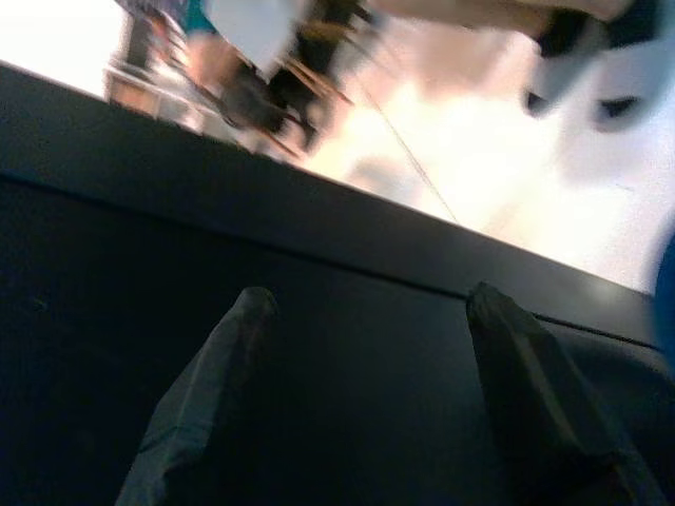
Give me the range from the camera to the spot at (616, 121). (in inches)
29.4
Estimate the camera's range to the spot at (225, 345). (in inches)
3.1
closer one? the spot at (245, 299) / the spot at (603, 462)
spot at (603, 462)
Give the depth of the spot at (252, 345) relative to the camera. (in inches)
2.9
